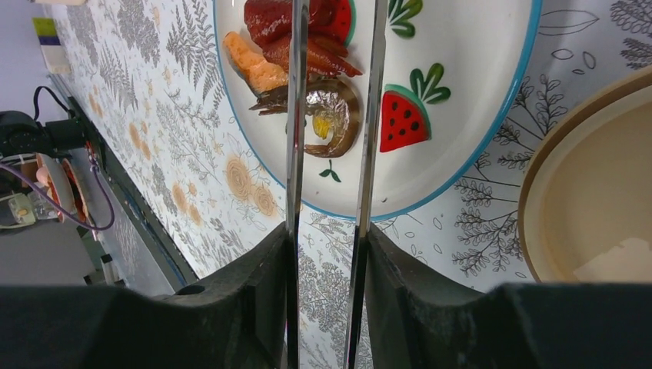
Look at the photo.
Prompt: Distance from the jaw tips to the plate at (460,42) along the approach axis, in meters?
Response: About 0.053 meters along the axis.

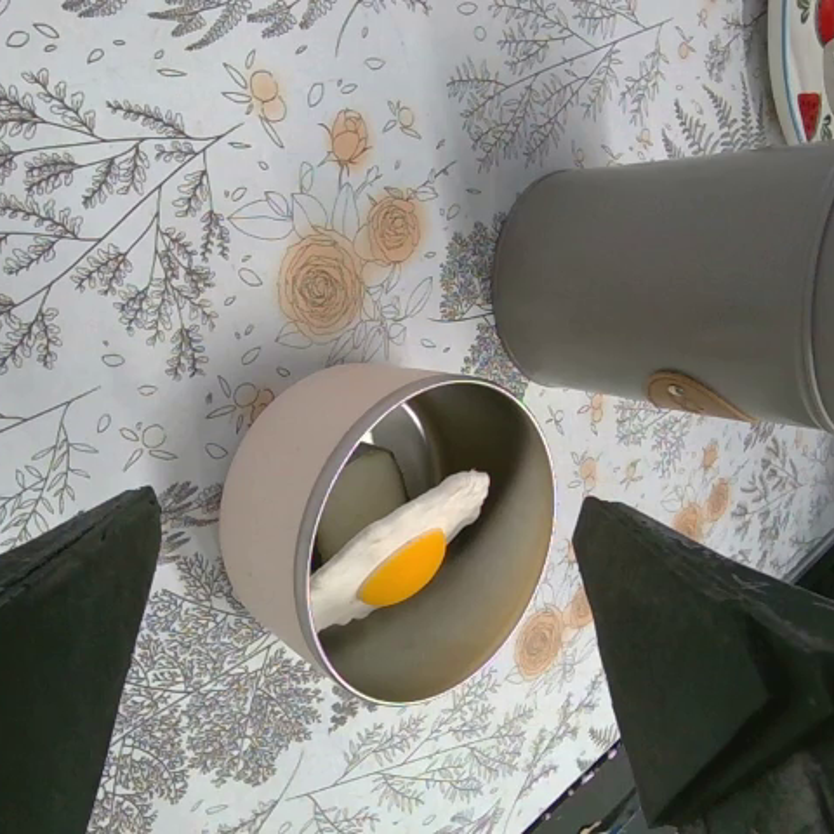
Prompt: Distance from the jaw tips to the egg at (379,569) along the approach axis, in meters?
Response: About 0.046 meters along the axis.

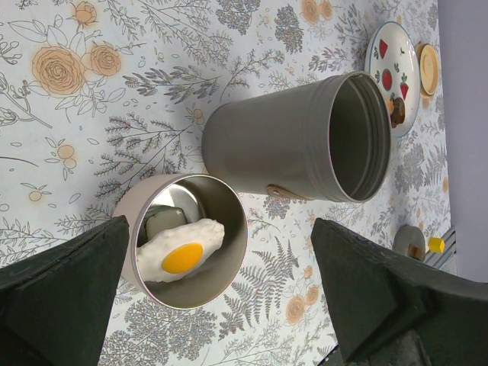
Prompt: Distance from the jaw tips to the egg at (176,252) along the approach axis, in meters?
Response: About 0.056 meters along the axis.

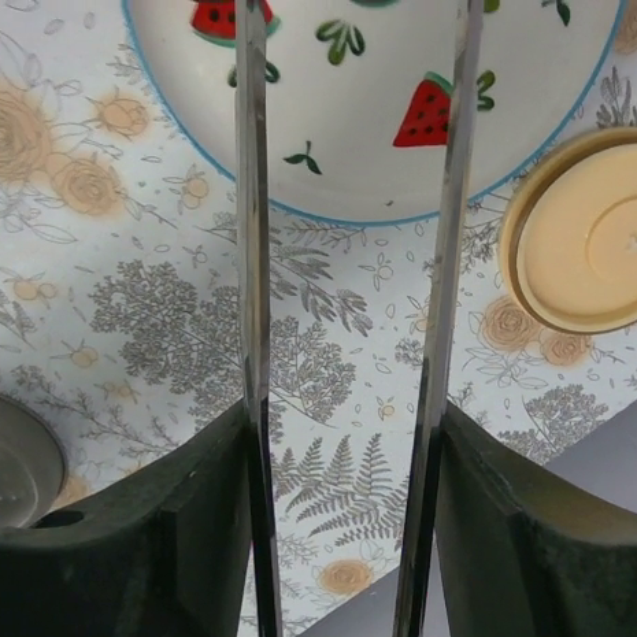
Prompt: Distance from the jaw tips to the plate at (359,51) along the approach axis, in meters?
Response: About 0.178 meters along the axis.

